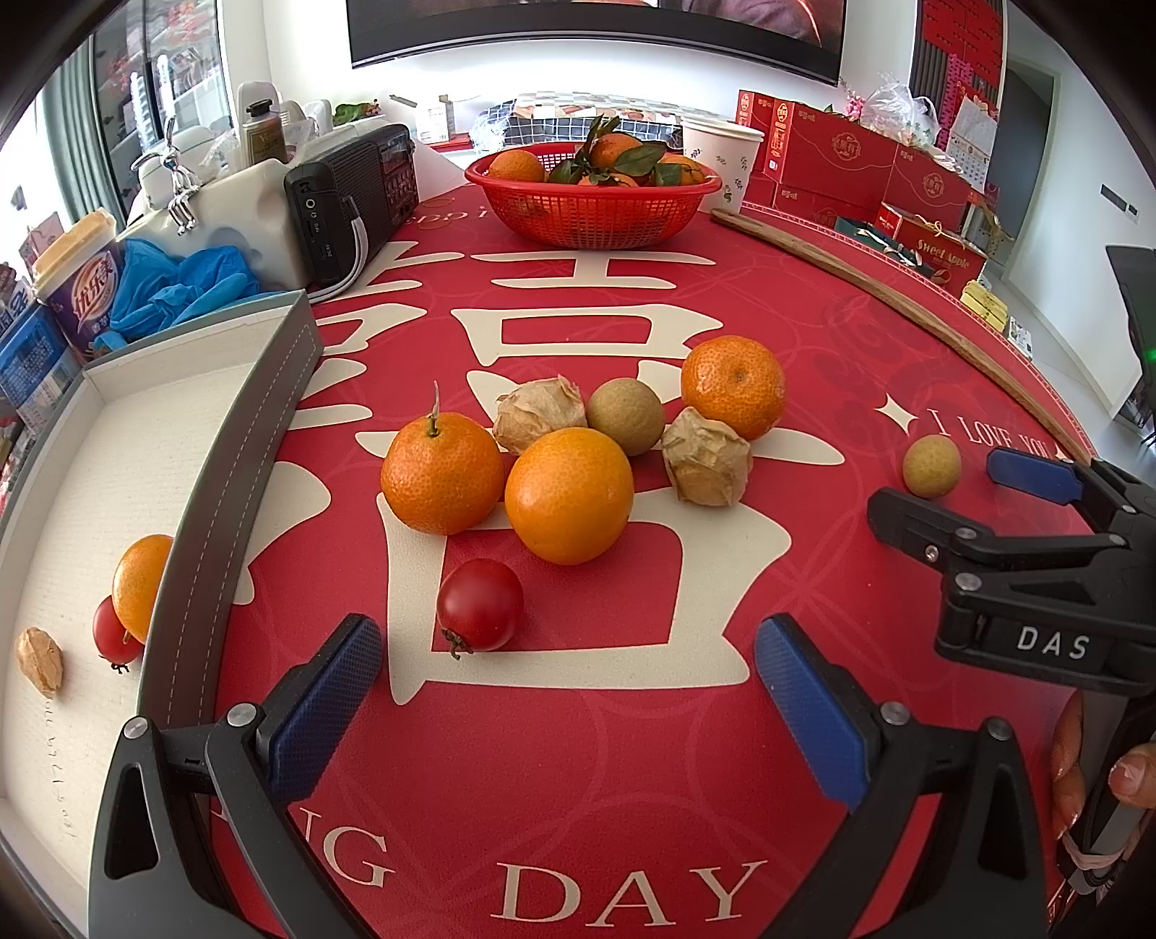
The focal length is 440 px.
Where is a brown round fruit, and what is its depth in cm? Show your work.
Location: (626, 417)
Edges: (596, 389), (660, 437)
Apparent size = sqrt((660 - 596)^2 + (437 - 389)^2) = 80 px
Actual size ≈ 2.5 cm
Distance from the camera = focal length * actual size / apparent size = 440 * 2.5 / 80 = 13.8 cm
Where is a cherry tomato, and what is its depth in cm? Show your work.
Location: (479, 605)
Edges: (469, 560), (489, 650)
Apparent size = sqrt((489 - 469)^2 + (650 - 560)^2) = 92 px
Actual size ≈ 2.3 cm
Distance from the camera = focal length * actual size / apparent size = 440 * 2.3 / 92 = 11.0 cm
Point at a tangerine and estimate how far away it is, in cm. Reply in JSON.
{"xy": [734, 387], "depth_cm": 13.1}
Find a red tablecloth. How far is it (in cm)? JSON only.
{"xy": [579, 795], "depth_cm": 8.9}
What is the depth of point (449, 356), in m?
0.18
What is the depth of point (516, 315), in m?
0.20
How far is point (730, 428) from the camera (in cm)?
12.5
